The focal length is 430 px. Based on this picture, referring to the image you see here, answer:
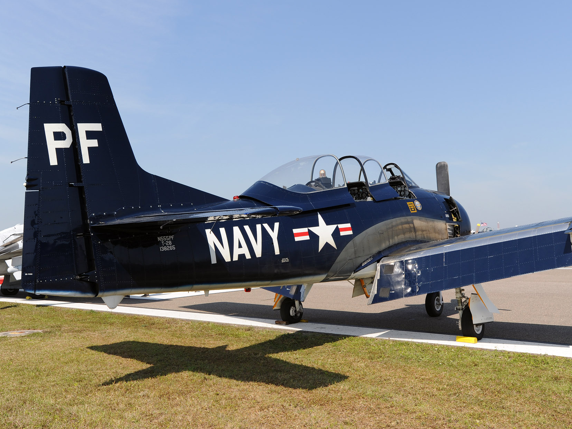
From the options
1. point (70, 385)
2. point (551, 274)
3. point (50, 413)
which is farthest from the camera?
point (551, 274)

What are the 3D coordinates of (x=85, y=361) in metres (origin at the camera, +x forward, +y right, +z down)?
(6.73, -3.12, 2.29)

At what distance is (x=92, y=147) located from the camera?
5356mm

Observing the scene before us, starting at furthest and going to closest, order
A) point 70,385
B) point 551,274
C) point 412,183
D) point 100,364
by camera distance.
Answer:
point 551,274 > point 412,183 > point 100,364 > point 70,385

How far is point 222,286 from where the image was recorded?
582cm

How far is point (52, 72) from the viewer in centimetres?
537

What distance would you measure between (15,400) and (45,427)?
3.45 feet

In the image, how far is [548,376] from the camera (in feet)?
17.9

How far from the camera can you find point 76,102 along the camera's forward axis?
17.5ft

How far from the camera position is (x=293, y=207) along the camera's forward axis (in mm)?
6792

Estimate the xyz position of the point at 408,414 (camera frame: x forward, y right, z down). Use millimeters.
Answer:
(4371, 1231, 2017)

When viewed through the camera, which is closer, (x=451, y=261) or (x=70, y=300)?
(x=451, y=261)

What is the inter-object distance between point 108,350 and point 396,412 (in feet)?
17.2

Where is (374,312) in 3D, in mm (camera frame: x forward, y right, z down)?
(11494, 2340, 2585)

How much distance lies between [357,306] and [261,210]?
740 centimetres

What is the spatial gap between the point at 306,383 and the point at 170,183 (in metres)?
3.13

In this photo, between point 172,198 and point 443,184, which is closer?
point 172,198

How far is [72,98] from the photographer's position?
5.31m

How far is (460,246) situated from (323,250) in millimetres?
2438

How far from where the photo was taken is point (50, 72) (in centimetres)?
536

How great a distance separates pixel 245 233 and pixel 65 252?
88.9 inches

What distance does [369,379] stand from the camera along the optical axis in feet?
18.3
